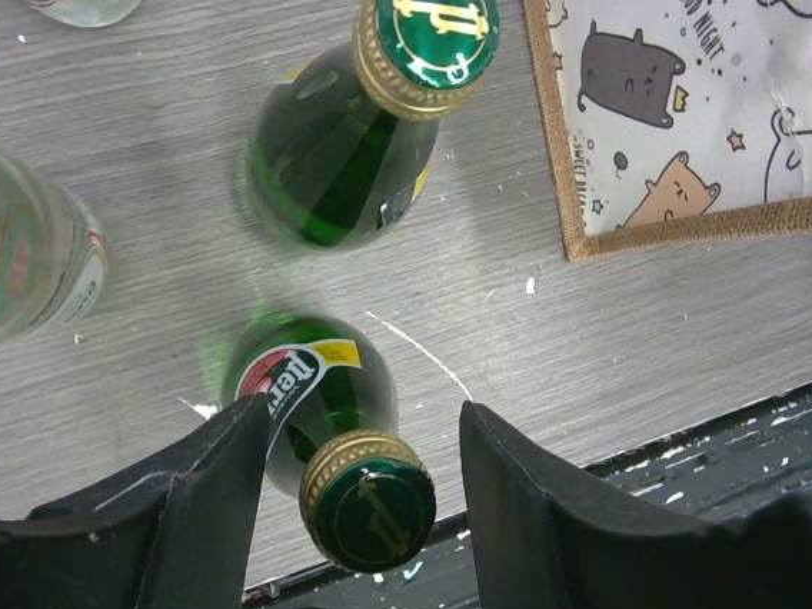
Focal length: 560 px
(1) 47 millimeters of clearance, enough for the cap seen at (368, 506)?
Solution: yes
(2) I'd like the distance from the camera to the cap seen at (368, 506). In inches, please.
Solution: Approximately 4.3 inches.
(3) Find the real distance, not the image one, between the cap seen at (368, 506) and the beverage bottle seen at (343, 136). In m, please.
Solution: About 0.096 meters apart.
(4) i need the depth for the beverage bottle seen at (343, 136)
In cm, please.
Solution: Around 15.0 centimeters.
